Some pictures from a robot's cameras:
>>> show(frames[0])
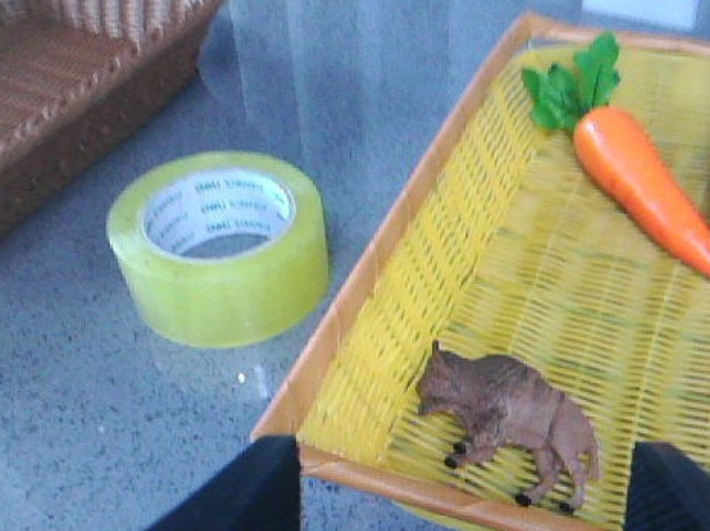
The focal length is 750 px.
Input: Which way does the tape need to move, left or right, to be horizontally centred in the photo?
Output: right
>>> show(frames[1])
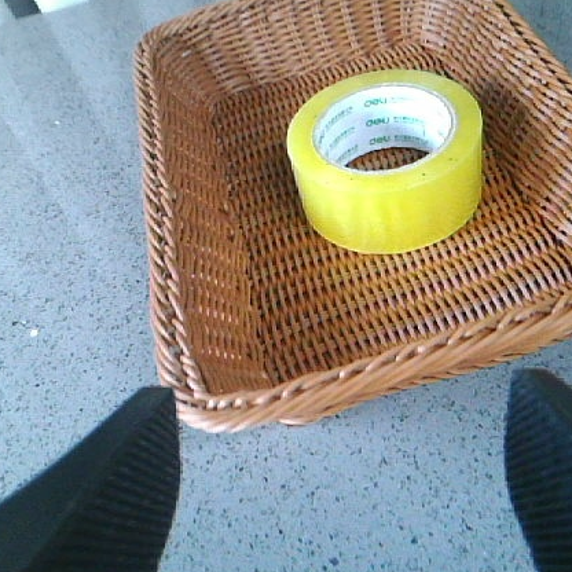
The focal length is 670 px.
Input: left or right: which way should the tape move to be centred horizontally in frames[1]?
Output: left
